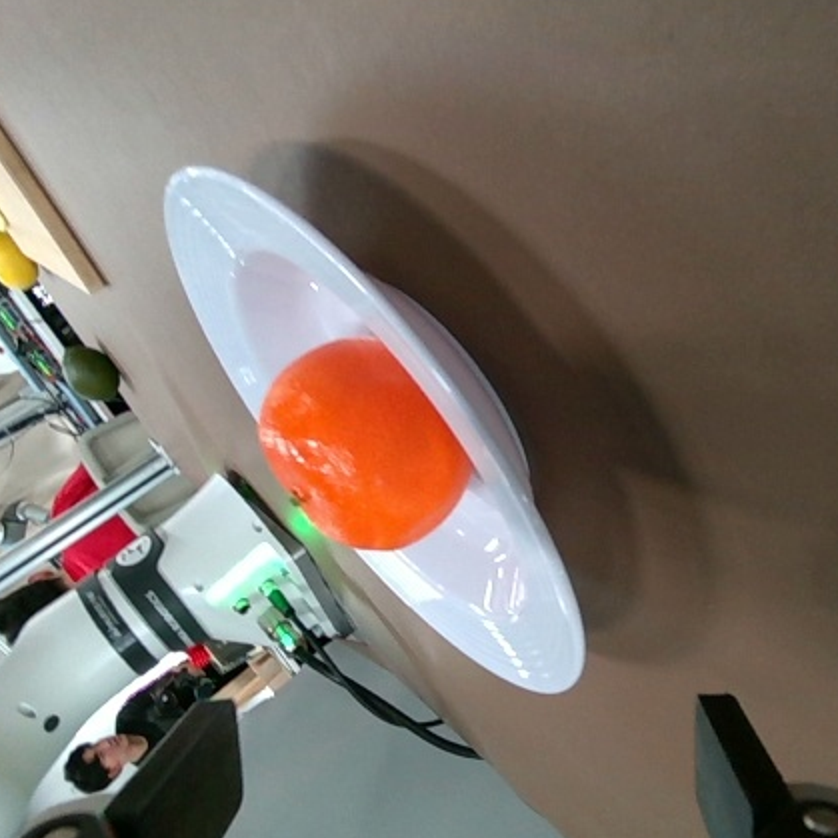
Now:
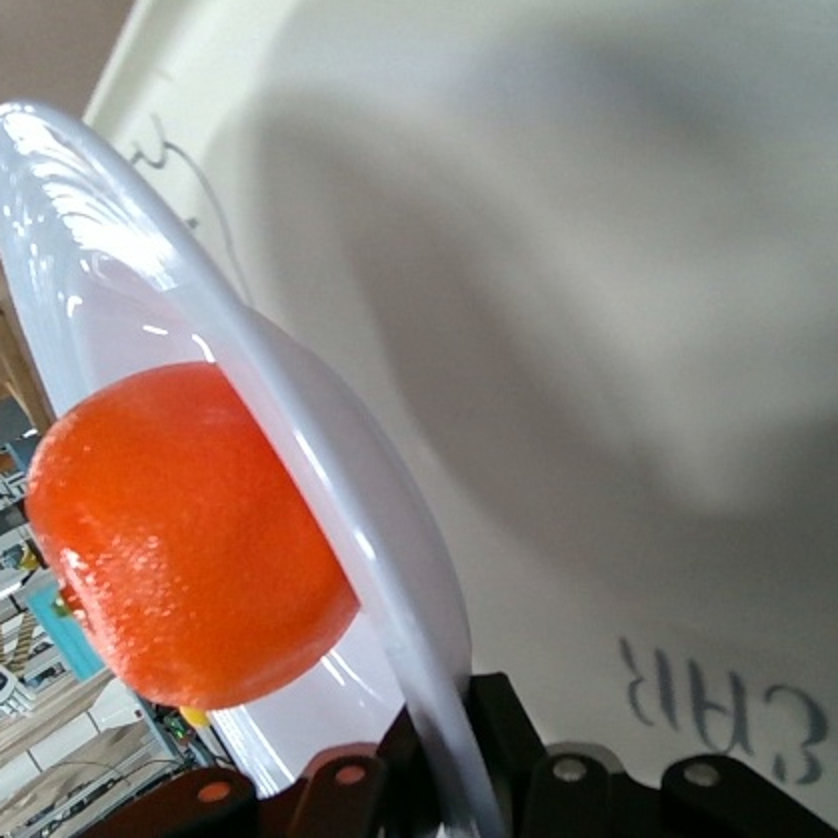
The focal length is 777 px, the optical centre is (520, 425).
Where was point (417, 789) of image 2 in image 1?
on the gripper
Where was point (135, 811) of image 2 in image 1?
on the gripper
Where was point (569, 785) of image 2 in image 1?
on the gripper
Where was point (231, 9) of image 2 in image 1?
out of view
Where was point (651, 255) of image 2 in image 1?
out of view
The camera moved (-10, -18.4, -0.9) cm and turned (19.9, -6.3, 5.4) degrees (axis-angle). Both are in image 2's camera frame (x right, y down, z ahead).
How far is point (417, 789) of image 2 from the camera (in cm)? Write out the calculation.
In image 1: it moves with the camera, so can't triangulate
Depth ~ 12.3 cm
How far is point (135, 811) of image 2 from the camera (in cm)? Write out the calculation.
In image 1: it moves with the camera, so can't triangulate
Depth ~ 10.7 cm
